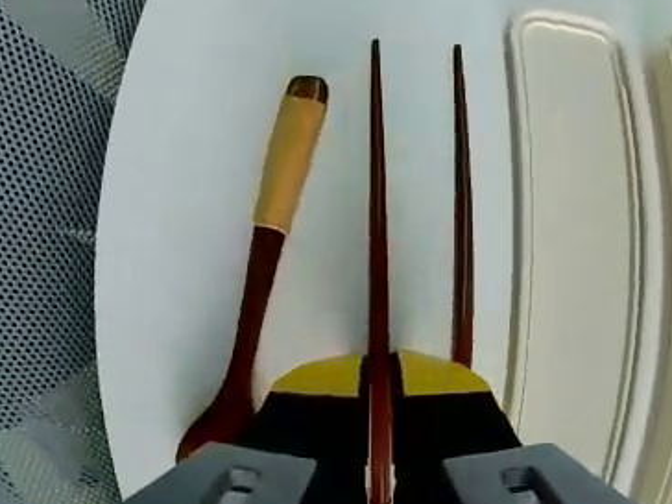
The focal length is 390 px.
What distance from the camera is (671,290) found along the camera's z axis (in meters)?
0.117

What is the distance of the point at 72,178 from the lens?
14.9cm

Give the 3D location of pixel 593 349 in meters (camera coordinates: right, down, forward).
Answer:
(0.095, 0.042, 0.122)

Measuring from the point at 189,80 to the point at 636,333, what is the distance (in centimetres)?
20.8

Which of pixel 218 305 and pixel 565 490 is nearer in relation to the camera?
pixel 565 490

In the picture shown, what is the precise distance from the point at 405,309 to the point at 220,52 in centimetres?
12.2

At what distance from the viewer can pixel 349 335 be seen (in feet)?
0.433

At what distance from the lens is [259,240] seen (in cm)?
13.1

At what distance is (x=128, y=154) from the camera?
142mm

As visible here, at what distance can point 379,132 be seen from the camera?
0.433ft

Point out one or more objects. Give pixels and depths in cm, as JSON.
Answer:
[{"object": "wooden spoon", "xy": [261, 266], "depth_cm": 13.1}, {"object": "cutlery case", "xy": [564, 211], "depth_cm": 12.4}]

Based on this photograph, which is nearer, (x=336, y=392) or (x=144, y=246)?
(x=336, y=392)

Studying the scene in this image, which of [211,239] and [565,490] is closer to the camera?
[565,490]

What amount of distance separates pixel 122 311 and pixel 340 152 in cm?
10.8

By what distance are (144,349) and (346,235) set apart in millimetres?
93

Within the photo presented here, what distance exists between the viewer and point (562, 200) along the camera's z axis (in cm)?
12.4

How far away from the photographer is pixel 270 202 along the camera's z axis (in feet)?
0.424

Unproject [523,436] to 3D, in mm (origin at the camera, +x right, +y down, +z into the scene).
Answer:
(68, 74, 125)
